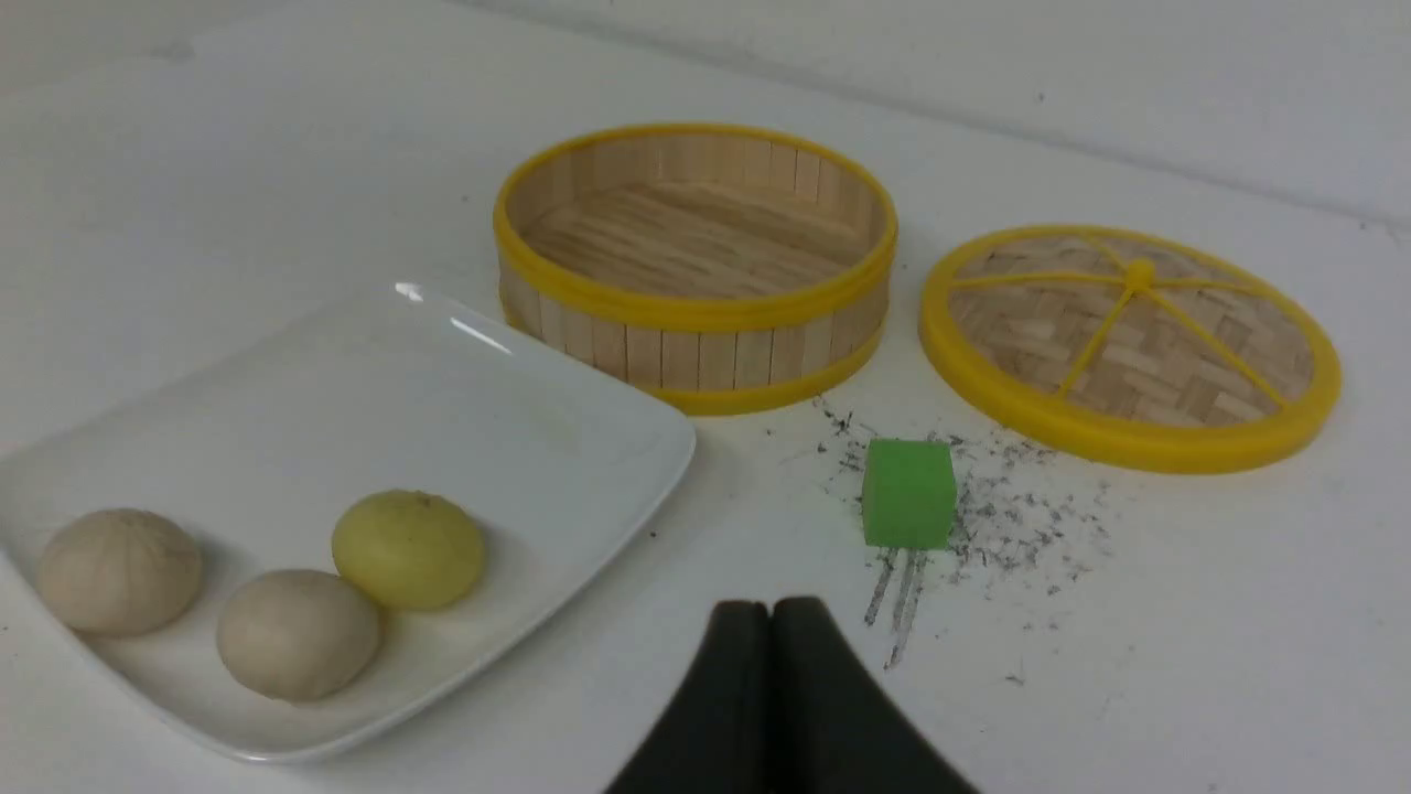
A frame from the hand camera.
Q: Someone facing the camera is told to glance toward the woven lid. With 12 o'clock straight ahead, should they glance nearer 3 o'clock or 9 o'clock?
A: 9 o'clock.
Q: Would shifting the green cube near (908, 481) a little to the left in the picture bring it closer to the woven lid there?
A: No.
